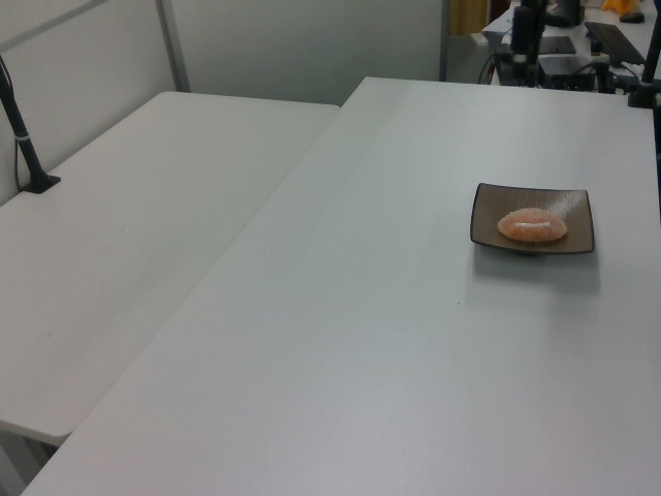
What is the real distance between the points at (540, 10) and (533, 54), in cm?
9.9
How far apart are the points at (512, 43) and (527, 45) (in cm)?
2.1
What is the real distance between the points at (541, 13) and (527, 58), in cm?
6.6
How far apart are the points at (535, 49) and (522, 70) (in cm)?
10.0
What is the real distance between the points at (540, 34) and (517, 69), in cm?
10.1
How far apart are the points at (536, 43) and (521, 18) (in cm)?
12.7
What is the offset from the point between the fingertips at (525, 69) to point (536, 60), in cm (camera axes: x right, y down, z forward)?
2.7, -2.3, 2.8
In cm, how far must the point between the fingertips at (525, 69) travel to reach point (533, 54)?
4.6
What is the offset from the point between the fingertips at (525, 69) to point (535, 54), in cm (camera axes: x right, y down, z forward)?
2.4, -3.2, 2.4
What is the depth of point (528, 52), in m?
0.931
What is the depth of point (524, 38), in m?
0.942
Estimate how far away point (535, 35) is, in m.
0.929
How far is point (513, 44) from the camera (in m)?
0.917
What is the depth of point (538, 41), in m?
1.010
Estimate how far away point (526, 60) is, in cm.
94.3
